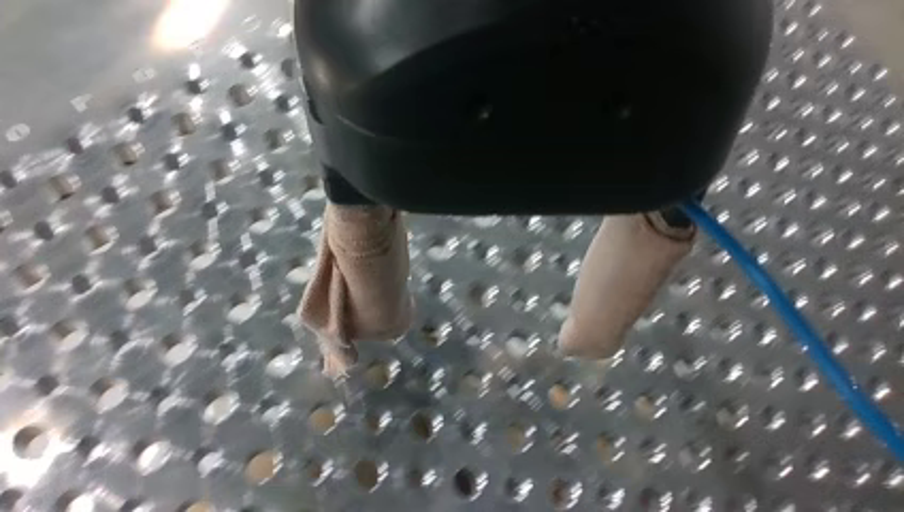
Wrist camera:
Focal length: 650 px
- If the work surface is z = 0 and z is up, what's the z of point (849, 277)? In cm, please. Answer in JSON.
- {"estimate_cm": 0.0}
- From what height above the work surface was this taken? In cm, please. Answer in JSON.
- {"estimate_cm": 18.9}
